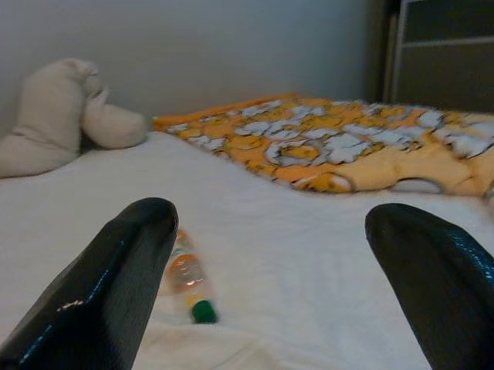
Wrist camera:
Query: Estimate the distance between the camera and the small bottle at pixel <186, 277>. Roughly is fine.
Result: 44cm
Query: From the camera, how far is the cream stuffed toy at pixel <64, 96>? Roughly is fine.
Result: 96cm
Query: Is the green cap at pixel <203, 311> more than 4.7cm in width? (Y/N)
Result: N
